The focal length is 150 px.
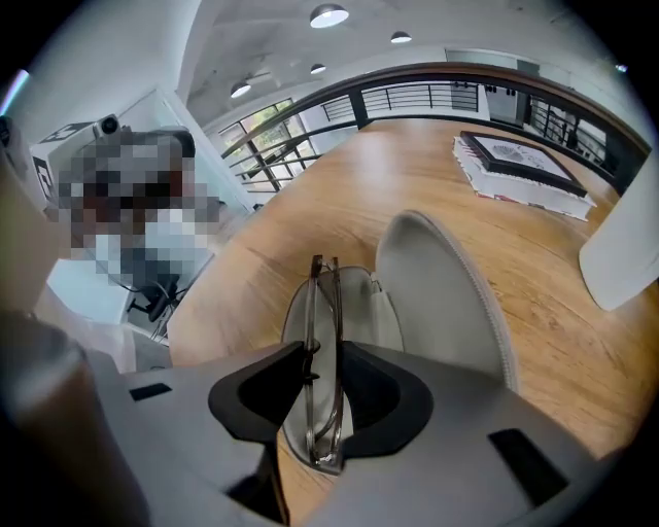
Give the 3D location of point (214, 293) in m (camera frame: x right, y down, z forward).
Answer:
(-0.201, 0.051, 0.239)

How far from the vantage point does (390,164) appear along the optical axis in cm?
26.7

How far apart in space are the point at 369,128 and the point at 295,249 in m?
0.592

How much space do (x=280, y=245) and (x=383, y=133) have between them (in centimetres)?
48.3

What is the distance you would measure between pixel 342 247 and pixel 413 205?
11.5 cm

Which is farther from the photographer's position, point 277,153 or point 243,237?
point 277,153

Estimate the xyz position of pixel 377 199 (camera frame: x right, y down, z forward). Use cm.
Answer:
(7.4, -10.0, 22.0)

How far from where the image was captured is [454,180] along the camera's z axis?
18.9 cm

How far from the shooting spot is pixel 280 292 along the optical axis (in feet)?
0.614

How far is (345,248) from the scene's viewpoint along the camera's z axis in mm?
189

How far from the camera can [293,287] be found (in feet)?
0.603

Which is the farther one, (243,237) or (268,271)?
(243,237)

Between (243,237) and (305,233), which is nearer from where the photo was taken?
(305,233)

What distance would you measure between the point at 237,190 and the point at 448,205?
8.819 ft

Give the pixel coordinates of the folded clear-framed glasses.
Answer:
(327,308)

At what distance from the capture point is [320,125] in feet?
17.991

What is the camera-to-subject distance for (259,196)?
2265mm

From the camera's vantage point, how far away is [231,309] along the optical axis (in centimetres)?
20.3
